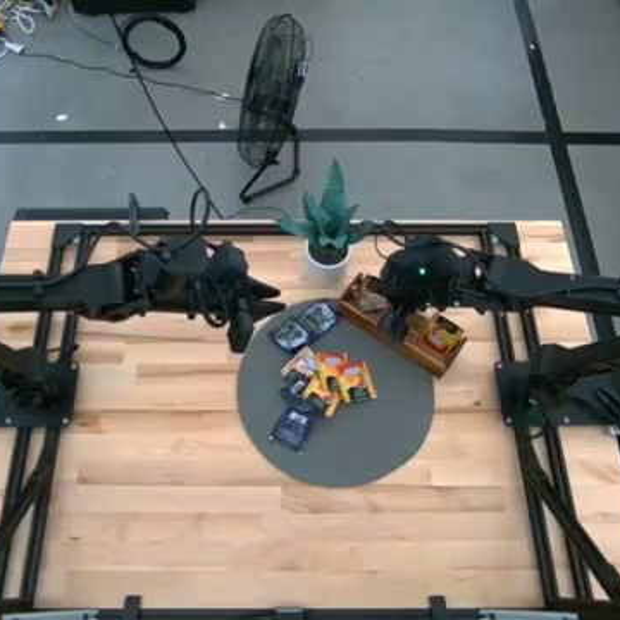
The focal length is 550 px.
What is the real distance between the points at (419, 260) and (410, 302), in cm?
13.4
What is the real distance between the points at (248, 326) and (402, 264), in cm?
28.9
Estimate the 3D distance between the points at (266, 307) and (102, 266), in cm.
23.6
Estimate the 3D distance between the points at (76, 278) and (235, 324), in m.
0.21
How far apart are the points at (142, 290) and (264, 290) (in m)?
0.20
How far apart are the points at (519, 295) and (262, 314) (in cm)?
36.1
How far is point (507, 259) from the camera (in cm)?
77.7
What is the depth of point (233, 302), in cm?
80.8
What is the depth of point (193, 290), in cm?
76.5
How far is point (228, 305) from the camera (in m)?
0.79
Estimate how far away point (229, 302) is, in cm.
78.8
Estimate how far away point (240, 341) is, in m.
0.75
